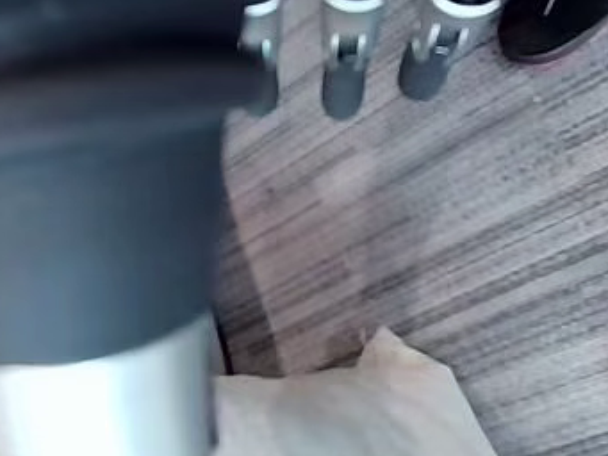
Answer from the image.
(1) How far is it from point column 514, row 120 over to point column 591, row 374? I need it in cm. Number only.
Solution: 22.9
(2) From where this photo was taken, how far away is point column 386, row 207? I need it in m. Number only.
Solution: 0.548
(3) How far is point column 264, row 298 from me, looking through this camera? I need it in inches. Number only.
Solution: 23.3
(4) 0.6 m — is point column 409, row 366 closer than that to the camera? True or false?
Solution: true
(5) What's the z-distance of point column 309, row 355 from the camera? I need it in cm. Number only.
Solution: 55.4
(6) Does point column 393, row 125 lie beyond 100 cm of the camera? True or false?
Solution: false
